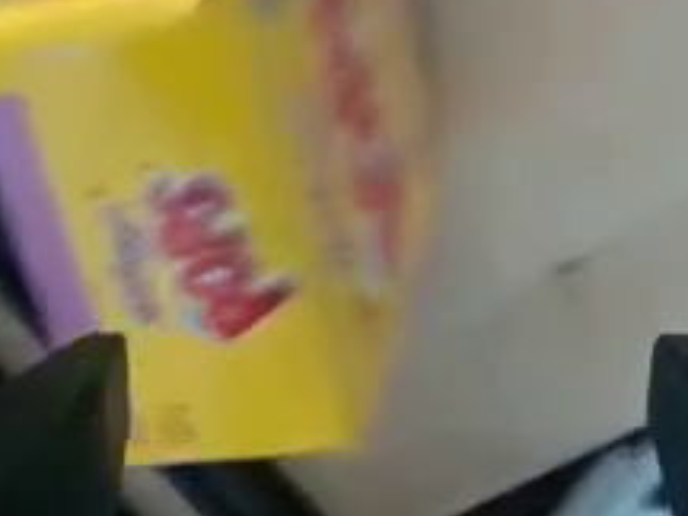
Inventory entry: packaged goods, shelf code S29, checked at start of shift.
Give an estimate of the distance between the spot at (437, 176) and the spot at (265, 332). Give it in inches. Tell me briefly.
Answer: I'd say 5.1 in.
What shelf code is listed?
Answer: S29
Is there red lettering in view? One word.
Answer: Yes
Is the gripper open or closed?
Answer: It is open.
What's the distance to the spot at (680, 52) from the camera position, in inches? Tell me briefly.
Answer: Somewhere near 9.3 in.
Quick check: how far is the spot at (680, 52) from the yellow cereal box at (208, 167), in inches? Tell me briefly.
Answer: About 5.8 in.
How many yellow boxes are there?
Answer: There is one yellow box.
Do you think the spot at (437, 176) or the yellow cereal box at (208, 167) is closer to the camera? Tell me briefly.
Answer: The yellow cereal box at (208, 167) is closest.
